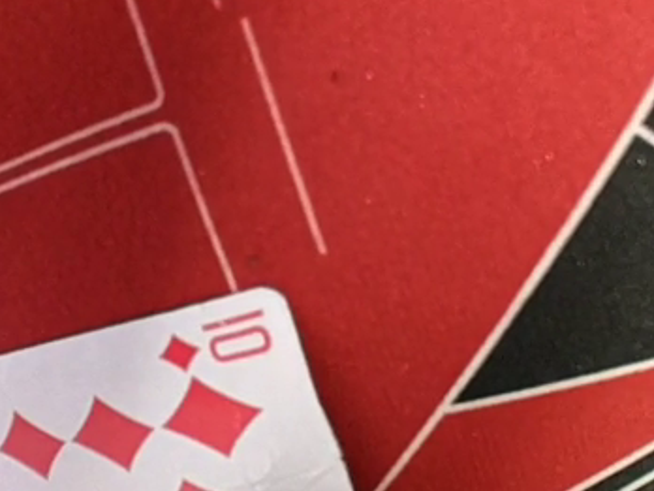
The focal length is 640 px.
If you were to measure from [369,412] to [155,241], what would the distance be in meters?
0.04

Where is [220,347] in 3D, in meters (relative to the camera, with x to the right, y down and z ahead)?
(-0.014, 0.013, 0.083)

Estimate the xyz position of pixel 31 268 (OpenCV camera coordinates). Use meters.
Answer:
(-0.042, 0.003, 0.085)

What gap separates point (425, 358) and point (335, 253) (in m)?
0.02

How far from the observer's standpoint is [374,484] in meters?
0.09

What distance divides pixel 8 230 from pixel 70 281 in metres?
0.01

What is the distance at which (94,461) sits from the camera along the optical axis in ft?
0.31

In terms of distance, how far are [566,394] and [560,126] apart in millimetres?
34

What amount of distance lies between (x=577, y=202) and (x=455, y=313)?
0.02 m

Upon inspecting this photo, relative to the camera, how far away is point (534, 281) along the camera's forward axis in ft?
0.24

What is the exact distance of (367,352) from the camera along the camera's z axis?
0.261 feet

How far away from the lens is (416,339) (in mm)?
78

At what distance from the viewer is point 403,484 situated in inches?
3.41

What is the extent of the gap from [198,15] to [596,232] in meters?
0.05

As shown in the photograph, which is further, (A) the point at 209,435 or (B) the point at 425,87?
(A) the point at 209,435

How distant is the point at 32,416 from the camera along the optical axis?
3.68 inches

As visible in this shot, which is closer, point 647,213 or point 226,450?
point 647,213

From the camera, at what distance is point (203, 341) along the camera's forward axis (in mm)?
83

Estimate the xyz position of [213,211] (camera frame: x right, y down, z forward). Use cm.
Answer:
(-1.4, -0.4, 7.7)

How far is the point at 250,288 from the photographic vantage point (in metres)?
0.08
